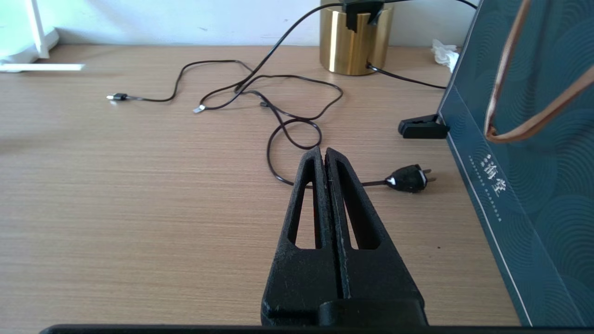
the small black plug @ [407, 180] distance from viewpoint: 12.7 inches.
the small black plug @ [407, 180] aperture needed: 1.2 inches.
